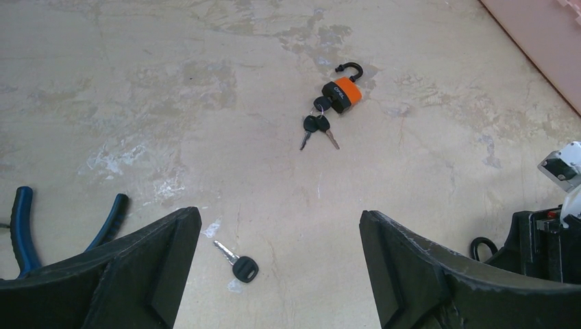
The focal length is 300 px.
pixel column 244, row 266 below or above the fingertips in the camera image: below
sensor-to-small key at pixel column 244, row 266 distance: 0.342 m
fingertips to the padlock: 0.307 m
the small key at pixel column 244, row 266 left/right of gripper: left
